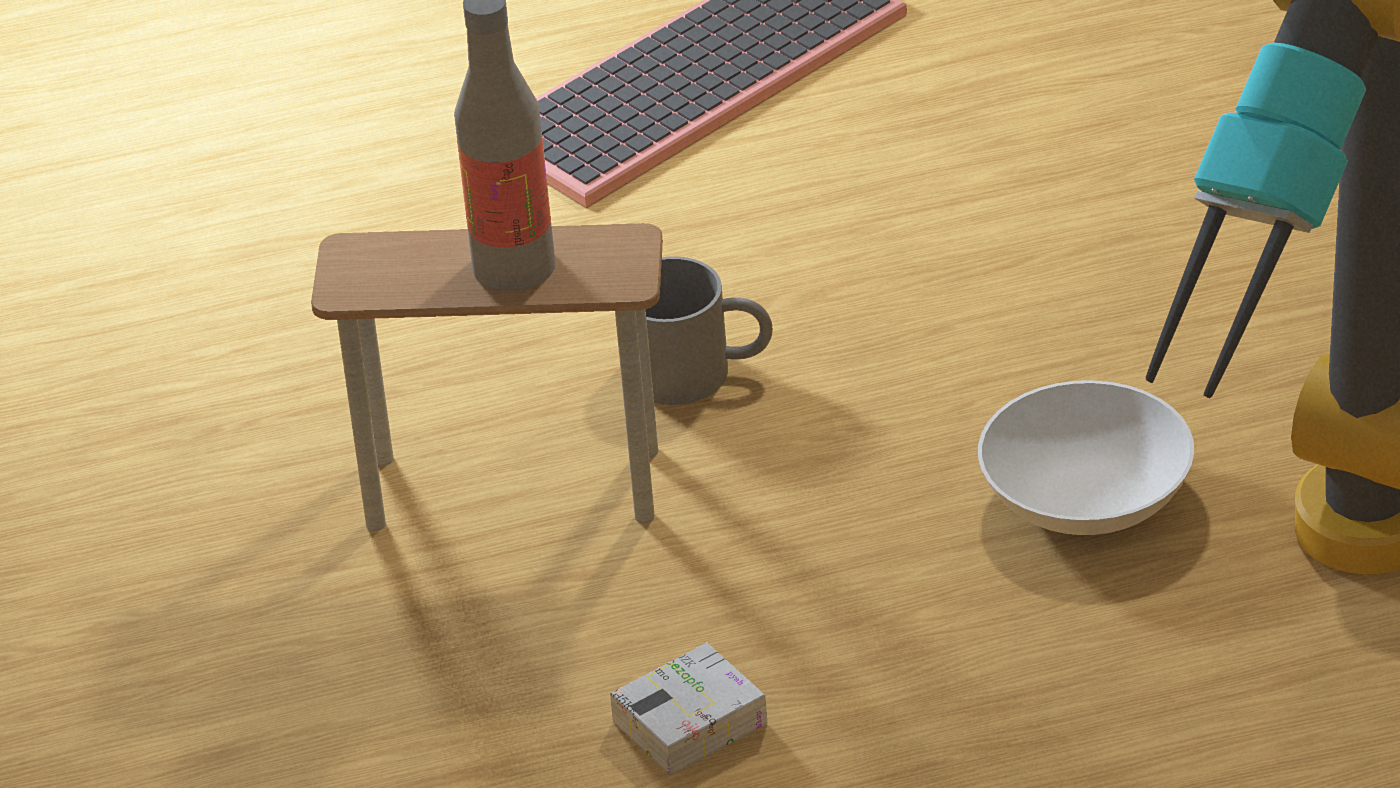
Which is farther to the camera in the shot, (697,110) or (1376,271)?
(697,110)

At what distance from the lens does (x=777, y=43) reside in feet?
13.502

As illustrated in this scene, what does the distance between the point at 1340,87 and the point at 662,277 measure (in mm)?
766

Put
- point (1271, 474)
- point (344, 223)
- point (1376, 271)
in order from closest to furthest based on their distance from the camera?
point (1376, 271), point (1271, 474), point (344, 223)

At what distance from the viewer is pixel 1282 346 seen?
3797 mm

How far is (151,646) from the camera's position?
3.618 meters

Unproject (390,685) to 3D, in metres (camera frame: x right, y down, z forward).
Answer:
(-0.221, 0.208, 3.569)

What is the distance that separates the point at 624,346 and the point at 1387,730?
60.5cm

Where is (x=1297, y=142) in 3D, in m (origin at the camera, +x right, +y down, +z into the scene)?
(0.379, -0.159, 3.172)

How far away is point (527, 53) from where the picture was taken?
4.157m

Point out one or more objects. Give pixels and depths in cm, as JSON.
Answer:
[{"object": "mug", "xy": [695, 332], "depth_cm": 375.2}, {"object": "box", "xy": [688, 708], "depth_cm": 348.8}]

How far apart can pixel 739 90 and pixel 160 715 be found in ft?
2.662

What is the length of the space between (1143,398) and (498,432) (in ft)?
1.600

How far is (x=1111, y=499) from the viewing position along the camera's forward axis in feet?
12.033

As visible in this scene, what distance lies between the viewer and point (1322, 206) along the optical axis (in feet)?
10.460

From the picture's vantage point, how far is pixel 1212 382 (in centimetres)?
317.5

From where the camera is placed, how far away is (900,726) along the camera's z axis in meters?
3.502

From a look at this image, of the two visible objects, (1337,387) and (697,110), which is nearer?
(1337,387)
